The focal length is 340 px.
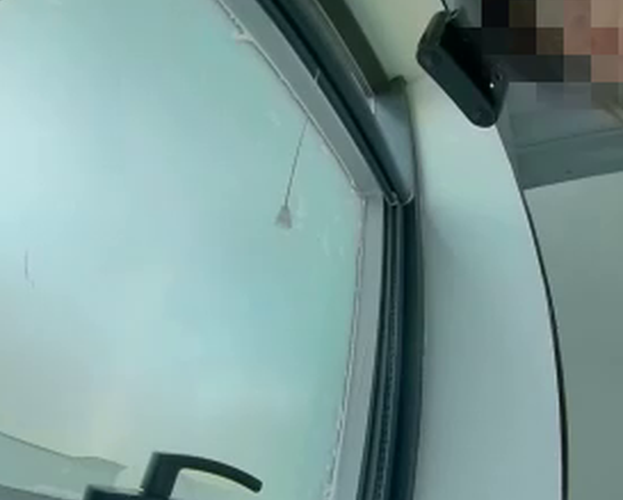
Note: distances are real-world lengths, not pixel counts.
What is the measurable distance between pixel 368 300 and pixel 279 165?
0.321 meters

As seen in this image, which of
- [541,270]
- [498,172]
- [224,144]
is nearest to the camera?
[224,144]

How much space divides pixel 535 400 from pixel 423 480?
243mm

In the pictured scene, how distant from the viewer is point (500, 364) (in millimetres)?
602

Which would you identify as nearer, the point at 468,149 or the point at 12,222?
the point at 12,222

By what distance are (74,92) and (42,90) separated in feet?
0.108

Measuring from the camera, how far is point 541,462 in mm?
462

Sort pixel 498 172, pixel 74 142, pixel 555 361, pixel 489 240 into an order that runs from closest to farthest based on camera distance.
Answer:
pixel 74 142 → pixel 555 361 → pixel 489 240 → pixel 498 172

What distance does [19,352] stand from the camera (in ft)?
0.607

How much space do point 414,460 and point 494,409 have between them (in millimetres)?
170

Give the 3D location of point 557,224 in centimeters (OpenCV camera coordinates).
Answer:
(53.3, -7.9, 71.7)

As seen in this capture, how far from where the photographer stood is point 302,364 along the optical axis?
0.499m

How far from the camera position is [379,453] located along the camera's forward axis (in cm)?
50.9

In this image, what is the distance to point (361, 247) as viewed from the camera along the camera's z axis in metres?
0.809

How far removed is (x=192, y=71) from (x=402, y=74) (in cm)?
112.3

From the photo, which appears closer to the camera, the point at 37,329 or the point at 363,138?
the point at 37,329

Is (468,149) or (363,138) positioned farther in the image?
(468,149)

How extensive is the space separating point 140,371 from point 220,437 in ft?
0.409

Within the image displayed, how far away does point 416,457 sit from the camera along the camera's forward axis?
1.754 feet

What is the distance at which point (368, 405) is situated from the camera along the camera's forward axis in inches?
22.43

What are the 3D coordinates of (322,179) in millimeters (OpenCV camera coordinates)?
(24, -142, 720)

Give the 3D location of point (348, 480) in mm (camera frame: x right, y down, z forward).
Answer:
(75, 374, 492)

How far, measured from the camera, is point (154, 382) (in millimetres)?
276
